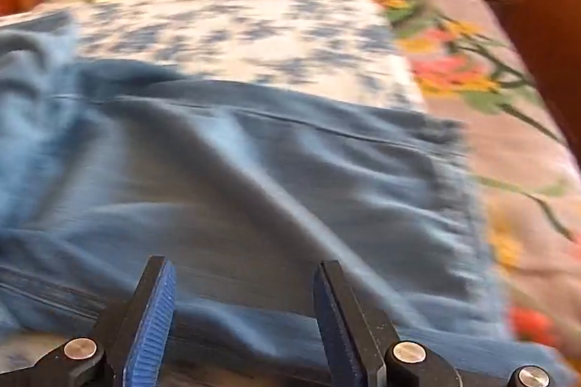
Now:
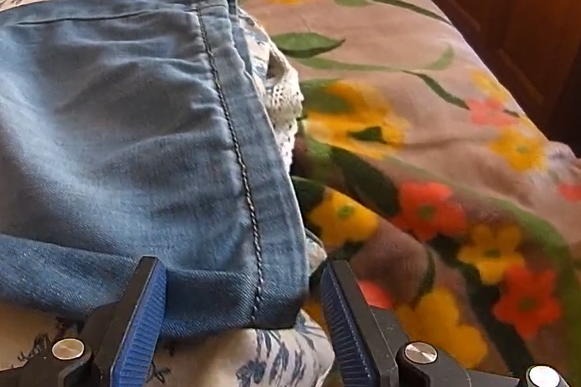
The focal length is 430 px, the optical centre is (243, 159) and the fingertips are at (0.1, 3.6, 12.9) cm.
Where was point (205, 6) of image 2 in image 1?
[444, 152]
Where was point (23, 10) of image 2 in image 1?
[245, 90]
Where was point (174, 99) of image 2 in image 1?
[433, 261]
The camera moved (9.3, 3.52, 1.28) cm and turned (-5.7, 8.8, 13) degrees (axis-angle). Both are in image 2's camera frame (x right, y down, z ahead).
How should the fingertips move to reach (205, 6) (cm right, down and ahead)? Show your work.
Match in image 1: (444, 152)
Lens distortion: too large to triangulate
Depth ≈ 21.6 cm
Right of the camera ≈ -2.0 cm
Down from the camera ≈ -8.1 cm
From the fingertips = (right, down, depth) − fingertips = (-2.0, -8.1, 21.6) − (0.1, 3.6, 12.9) = (-2.1, -11.7, 8.7) cm
Between the fingers? no
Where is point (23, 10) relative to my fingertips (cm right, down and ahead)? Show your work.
Match in image 1: (245, 90)
Lens distortion: too large to triangulate
Depth ≈ 24.8 cm
Right of the camera ≈ -14.7 cm
Down from the camera ≈ -10.0 cm
From the fingertips = (right, down, depth) − fingertips = (-14.7, -10.0, 24.8) − (0.1, 3.6, 12.9) = (-14.8, -13.6, 11.9) cm
Between the fingers? no
